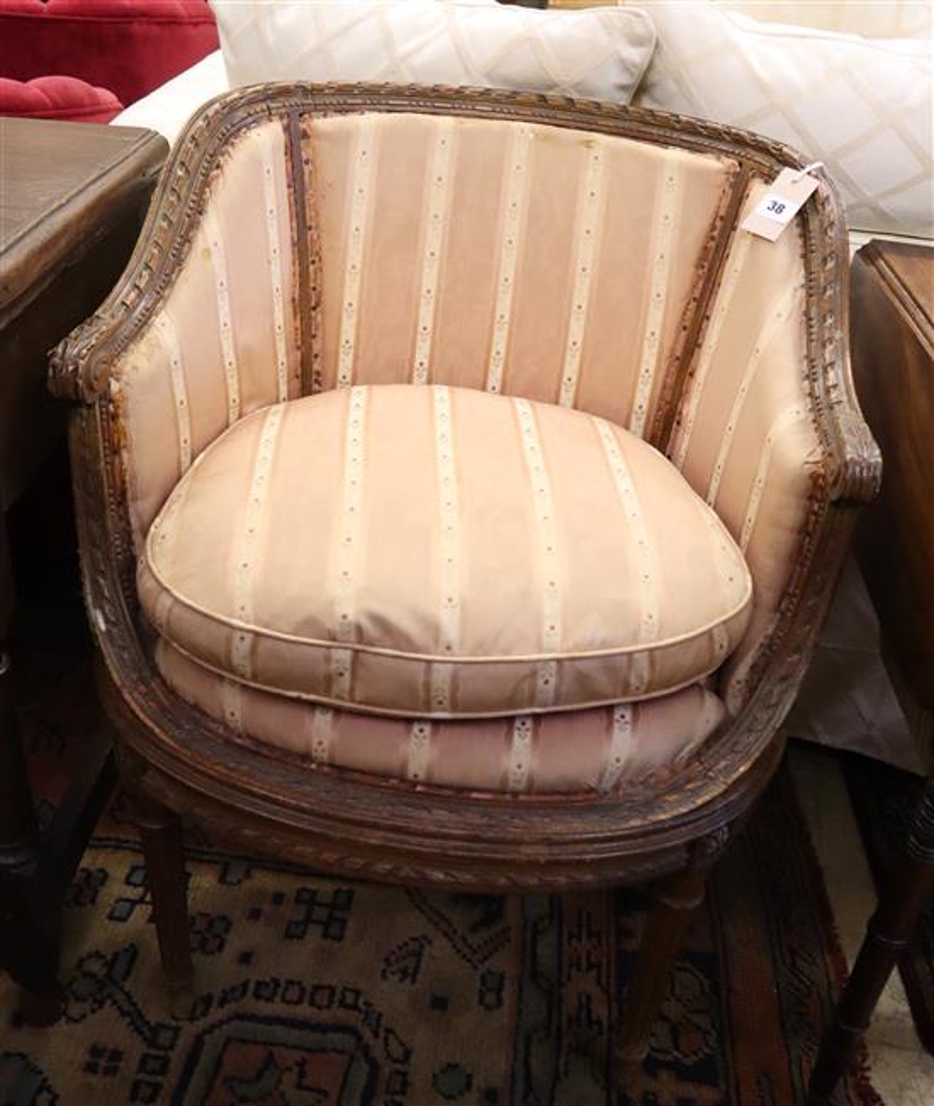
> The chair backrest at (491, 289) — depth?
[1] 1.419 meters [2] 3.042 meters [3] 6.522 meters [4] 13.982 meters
[1] 1.419 meters
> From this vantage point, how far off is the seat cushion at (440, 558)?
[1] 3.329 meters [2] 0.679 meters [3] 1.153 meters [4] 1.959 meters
[3] 1.153 meters
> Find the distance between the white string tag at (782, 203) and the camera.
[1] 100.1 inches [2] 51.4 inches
[2] 51.4 inches
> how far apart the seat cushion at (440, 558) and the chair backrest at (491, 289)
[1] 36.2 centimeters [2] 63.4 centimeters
[1] 36.2 centimeters
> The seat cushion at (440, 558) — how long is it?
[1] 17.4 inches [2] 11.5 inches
[1] 17.4 inches
